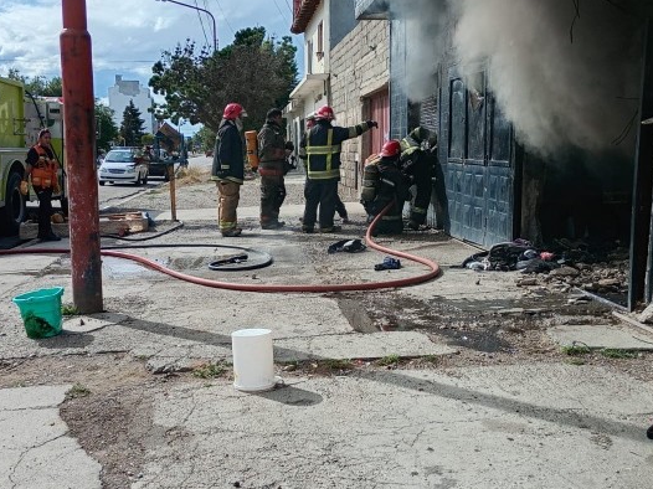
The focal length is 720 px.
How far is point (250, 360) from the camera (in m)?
3.980
